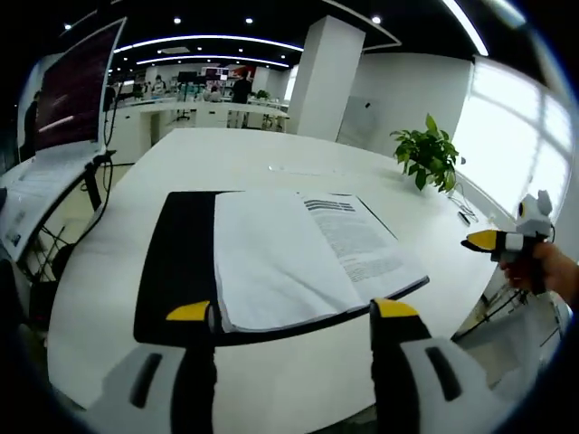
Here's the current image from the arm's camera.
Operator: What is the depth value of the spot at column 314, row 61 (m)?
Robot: 2.049m
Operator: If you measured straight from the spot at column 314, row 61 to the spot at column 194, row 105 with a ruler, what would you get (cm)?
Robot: 175.5cm
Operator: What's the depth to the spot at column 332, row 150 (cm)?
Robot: 95.7cm
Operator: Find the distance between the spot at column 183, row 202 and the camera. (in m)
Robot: 0.342m
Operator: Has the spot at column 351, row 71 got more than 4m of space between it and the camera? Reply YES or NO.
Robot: NO
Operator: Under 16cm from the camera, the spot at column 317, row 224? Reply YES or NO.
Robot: NO
